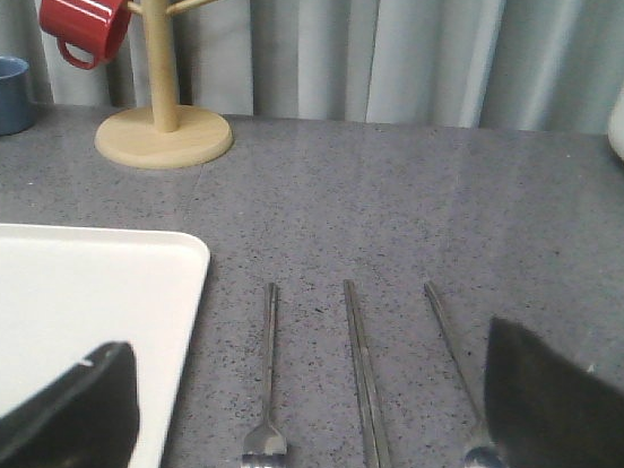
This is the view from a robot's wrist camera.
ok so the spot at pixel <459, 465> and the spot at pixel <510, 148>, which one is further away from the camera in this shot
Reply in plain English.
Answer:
Looks like the spot at pixel <510, 148>.
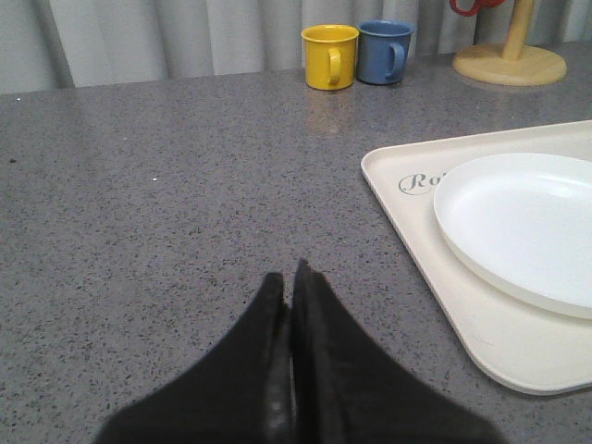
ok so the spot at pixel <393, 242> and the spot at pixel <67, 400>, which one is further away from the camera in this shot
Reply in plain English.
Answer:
Looks like the spot at pixel <393, 242>.
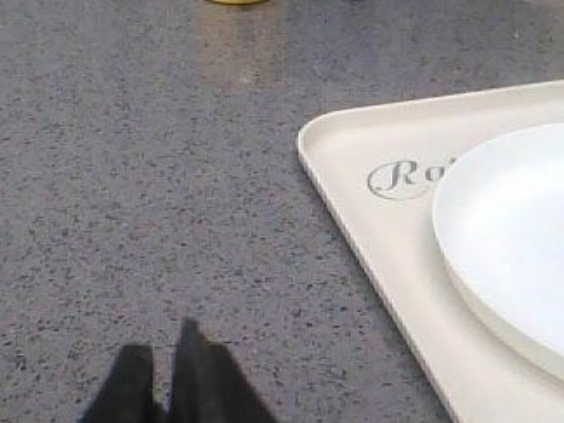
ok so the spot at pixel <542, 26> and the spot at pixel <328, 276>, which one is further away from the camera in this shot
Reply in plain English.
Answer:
Looks like the spot at pixel <542, 26>.
